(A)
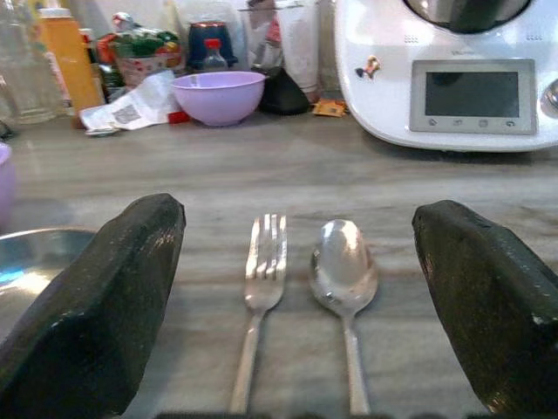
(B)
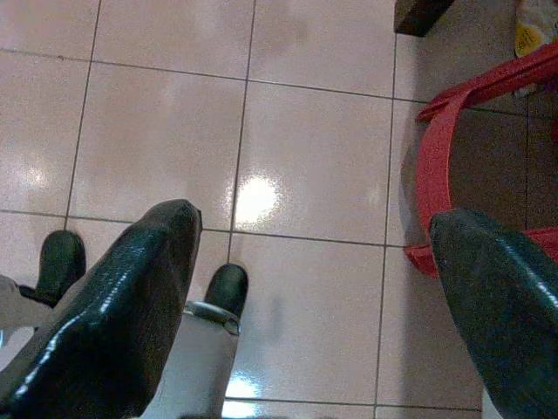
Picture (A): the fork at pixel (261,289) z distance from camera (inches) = 9
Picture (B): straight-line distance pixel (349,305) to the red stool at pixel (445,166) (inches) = 12
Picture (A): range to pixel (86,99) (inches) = 22
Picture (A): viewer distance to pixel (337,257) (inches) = 8
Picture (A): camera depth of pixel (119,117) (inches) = 22
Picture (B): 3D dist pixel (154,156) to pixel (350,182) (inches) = 14
